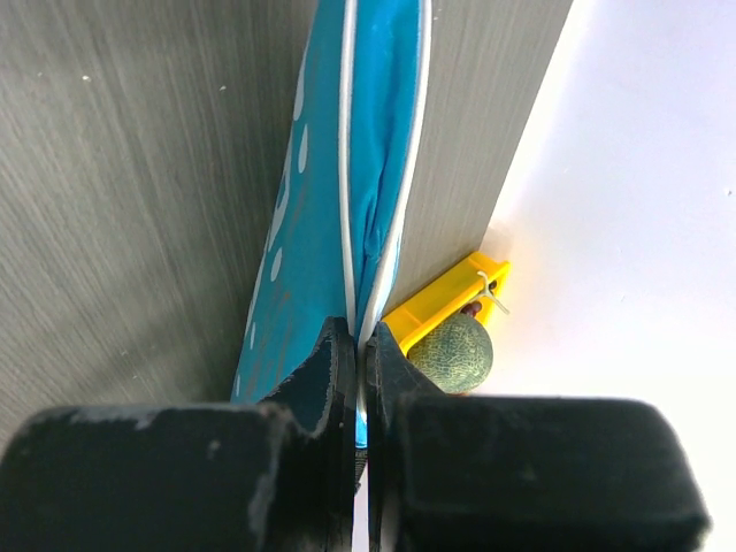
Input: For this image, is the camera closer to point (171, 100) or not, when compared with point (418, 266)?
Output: Yes
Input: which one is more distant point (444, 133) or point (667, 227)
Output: Point (667, 227) is further away.
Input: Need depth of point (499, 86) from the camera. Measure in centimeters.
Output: I'd say 47.9 centimetres.
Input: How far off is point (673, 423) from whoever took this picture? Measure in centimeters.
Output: It's 66.6 centimetres away.
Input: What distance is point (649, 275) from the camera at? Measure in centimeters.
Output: 58.4 centimetres.
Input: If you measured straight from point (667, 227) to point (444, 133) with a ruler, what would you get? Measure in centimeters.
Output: Straight line: 30.6 centimetres.
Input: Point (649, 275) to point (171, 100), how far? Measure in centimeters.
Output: roughly 58.9 centimetres
